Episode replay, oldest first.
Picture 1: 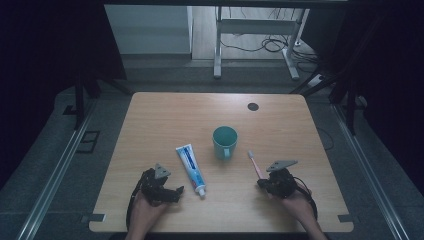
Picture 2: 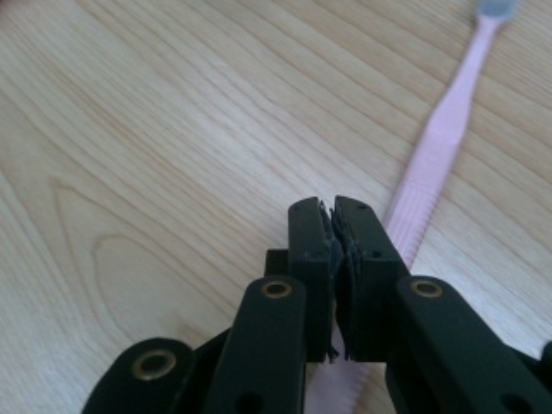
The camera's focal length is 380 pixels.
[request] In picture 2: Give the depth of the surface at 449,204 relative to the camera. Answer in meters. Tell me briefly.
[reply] The surface at 449,204 sits about 0.116m away.
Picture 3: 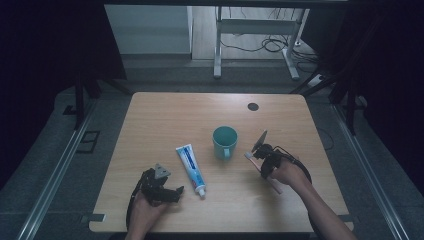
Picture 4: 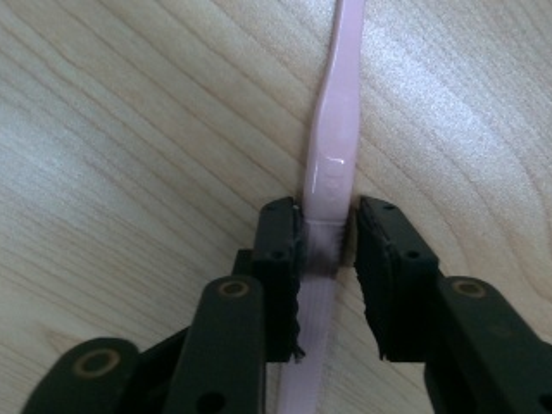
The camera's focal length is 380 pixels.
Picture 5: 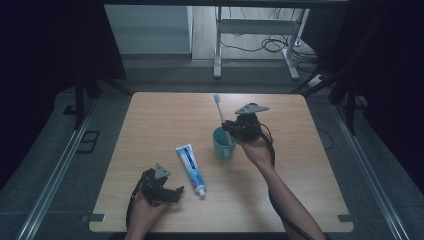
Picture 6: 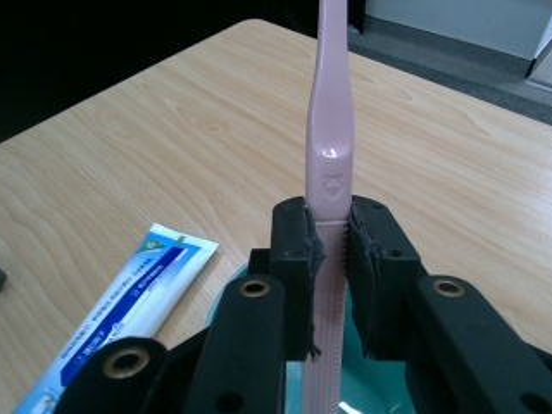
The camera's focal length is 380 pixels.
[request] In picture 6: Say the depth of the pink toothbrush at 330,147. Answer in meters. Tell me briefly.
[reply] I'd say 0.090m.
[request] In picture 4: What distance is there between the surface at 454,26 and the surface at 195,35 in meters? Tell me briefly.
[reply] They're about 0.066m apart.
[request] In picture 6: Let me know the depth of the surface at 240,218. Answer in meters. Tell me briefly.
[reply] 0.303m or so.
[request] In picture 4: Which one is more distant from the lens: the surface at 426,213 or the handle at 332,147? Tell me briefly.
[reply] The surface at 426,213 is farther.
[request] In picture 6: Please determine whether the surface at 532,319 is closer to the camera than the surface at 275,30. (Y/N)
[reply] Y
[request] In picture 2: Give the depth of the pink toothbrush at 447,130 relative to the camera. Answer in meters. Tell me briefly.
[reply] The depth is 0.124m.
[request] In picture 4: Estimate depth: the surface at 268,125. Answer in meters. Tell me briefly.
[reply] Somewhere near 0.102m.
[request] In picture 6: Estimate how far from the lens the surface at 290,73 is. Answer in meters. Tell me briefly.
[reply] Estimated at 0.430m.
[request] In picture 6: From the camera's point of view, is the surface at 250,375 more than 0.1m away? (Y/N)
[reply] N
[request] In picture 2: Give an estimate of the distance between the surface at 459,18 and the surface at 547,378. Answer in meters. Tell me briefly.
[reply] approx 0.134m
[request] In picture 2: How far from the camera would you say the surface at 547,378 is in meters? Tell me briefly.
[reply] Its depth is about 0.053m.
